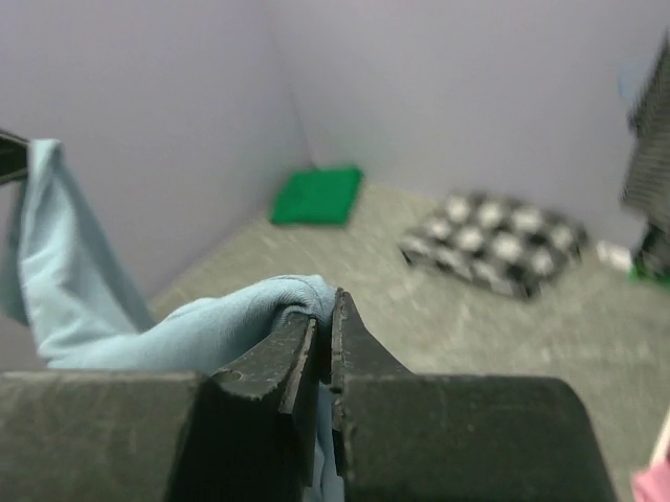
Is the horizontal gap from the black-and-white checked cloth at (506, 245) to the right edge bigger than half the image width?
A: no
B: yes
A
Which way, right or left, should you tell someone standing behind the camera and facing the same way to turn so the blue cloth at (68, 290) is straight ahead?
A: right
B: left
B
